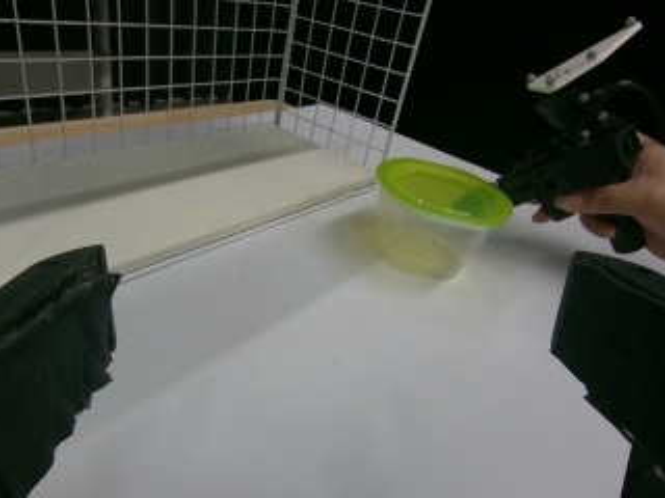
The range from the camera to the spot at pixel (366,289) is 32.7 cm.
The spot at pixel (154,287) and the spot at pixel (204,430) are 10.8 cm apart.
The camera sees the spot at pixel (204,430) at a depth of 20.2 cm.
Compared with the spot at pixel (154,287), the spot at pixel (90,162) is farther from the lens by 8.7 cm.
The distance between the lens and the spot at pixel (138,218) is 30.8 cm.
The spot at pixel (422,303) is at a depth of 32.8 cm.
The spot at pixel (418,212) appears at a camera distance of 33.7 cm.
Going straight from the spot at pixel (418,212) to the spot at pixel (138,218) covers 20.2 cm.
